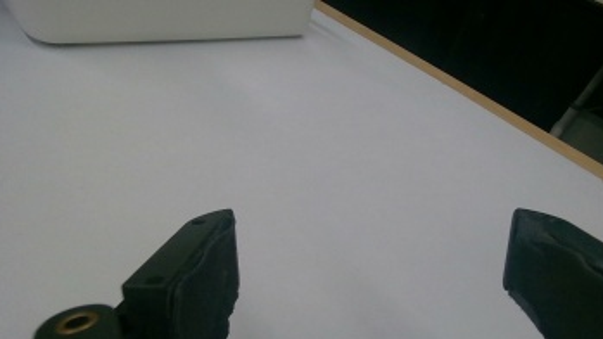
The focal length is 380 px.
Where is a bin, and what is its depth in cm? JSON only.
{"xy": [159, 19], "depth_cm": 31.2}
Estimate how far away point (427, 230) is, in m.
0.242
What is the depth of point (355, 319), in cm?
17.9
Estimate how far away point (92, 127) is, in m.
0.228
